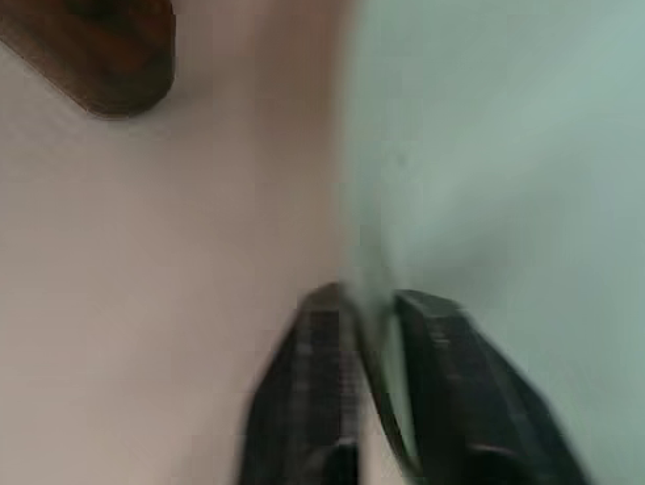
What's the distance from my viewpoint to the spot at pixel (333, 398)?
Its depth is about 6.6 cm.
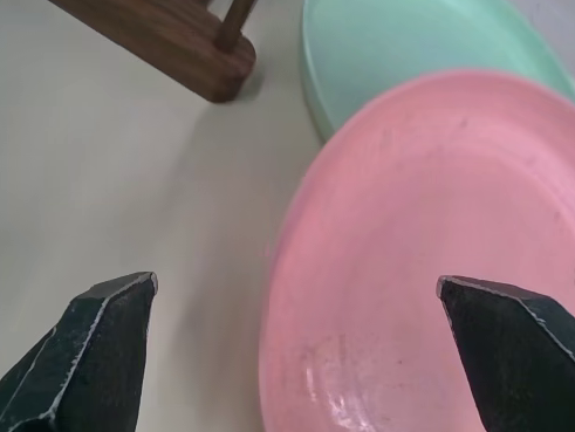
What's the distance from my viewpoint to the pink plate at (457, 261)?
Its depth is about 19.7 cm.
